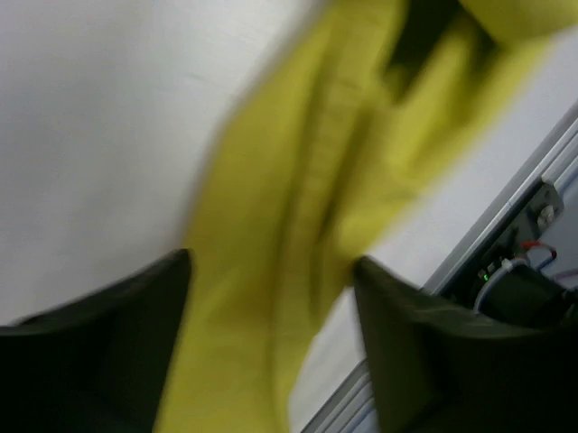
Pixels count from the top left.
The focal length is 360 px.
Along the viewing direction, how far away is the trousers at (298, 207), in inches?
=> About 6.7 inches.
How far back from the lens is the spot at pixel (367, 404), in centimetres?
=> About 34.6 centimetres.
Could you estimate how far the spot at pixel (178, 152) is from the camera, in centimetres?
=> About 14.8 centimetres.
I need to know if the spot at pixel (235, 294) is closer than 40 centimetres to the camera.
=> Yes.
